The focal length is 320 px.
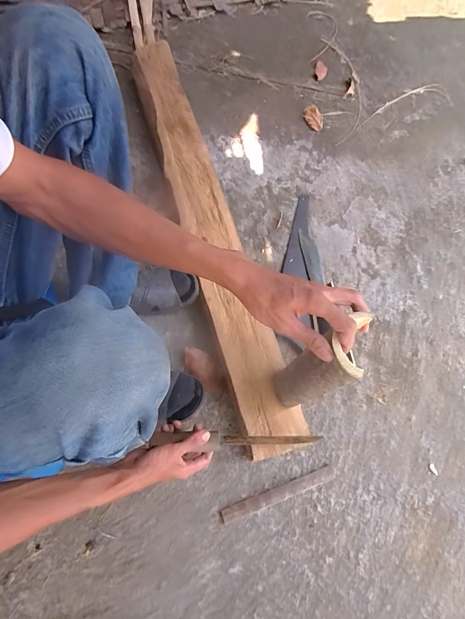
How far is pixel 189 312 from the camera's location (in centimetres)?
70.3

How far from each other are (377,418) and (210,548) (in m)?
0.404

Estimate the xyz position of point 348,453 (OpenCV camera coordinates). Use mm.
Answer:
(231, 287, 632)

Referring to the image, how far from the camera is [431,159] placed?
0.880 meters

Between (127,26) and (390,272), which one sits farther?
(127,26)

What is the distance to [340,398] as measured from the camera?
2.192ft

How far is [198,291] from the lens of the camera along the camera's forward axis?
2.244ft

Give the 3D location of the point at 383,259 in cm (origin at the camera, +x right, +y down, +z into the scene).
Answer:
(37.3, -12.3, 78.4)

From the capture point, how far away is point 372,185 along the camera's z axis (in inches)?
33.57

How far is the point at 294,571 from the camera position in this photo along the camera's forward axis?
0.560m

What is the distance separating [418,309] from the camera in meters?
0.742

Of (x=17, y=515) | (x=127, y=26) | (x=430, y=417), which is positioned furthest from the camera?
(x=127, y=26)

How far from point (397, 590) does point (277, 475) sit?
27.4 cm

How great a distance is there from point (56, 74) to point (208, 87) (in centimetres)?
73.4

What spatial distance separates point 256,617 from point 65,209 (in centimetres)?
69.1

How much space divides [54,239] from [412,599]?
2.735 ft

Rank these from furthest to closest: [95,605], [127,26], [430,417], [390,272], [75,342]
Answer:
[127,26]
[390,272]
[430,417]
[95,605]
[75,342]

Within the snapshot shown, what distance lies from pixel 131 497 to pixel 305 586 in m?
0.343

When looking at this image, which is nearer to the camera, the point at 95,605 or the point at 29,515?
the point at 29,515

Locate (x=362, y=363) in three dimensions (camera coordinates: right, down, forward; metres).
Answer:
(0.284, 0.118, 0.695)

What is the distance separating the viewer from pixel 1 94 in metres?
0.323

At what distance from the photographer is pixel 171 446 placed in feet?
1.589

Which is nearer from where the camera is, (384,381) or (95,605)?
(95,605)
